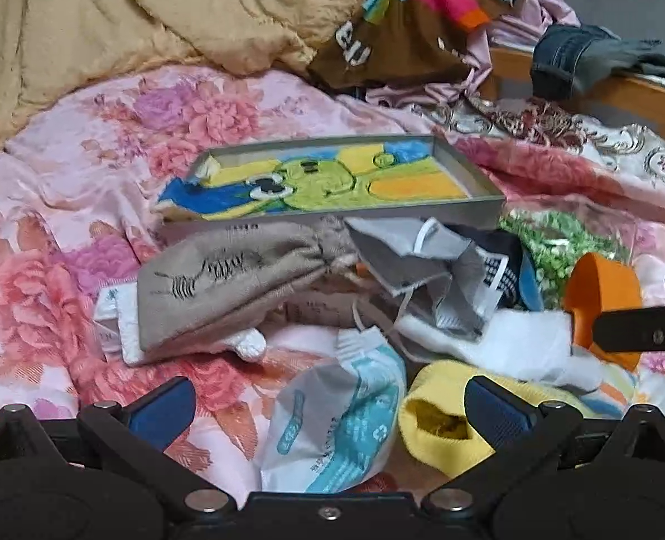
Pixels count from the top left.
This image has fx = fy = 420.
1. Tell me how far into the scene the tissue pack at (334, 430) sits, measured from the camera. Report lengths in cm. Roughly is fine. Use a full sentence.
From where the picture was taken, the tissue pack at (334, 430) is about 16 cm away.
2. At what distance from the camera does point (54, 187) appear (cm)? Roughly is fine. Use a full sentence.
Looking through the camera, point (54, 187) is about 49 cm away.
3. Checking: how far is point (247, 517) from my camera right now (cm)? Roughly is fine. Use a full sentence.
The camera sees point (247, 517) at a depth of 6 cm.
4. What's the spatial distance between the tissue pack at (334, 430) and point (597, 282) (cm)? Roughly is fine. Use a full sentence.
Measured in 3D, the distance from the tissue pack at (334, 430) to point (597, 282) is 19 cm.
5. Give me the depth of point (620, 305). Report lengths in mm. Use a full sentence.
Seen from the camera, point (620, 305) lies at a depth of 218 mm.
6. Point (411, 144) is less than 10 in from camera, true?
No
